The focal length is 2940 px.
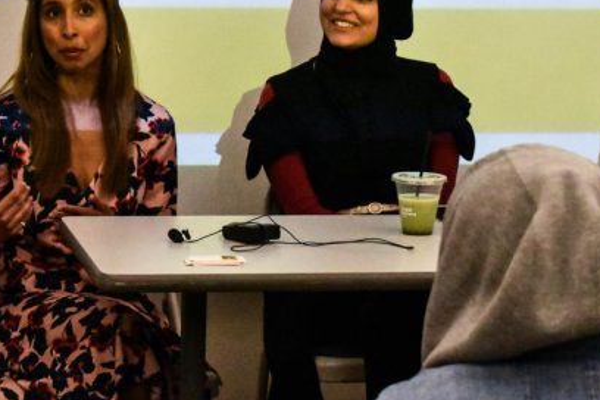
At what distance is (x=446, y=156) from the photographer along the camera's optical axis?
696 centimetres

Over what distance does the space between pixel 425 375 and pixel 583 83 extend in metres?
4.91

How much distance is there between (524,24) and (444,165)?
2.42 feet

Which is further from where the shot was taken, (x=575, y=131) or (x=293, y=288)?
(x=575, y=131)

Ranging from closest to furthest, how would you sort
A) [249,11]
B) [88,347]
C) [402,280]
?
[402,280], [88,347], [249,11]

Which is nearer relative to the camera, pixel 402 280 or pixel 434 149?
pixel 402 280

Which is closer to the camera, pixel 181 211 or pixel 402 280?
pixel 402 280

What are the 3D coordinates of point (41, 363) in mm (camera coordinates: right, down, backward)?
(-529, 336, -6028)

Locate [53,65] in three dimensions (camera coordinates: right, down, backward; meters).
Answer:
(-0.55, -0.30, -6.58)

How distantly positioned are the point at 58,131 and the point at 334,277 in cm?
154

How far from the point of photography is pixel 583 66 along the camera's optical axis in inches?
300

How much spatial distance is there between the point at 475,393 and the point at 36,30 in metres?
3.94

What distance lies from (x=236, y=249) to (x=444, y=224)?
2.50 m

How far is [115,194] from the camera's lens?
20.9 feet

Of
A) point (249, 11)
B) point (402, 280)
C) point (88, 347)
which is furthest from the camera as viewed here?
point (249, 11)

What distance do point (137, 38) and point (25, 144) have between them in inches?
43.4

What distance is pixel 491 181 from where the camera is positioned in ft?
9.29

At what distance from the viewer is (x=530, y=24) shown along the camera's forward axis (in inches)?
297

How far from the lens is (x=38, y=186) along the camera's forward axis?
6.33m

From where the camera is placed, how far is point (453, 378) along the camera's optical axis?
2753 mm

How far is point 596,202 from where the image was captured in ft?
9.07

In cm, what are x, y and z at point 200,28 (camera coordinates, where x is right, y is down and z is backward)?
(-25, -43, -741)

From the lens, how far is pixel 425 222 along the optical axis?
225 inches
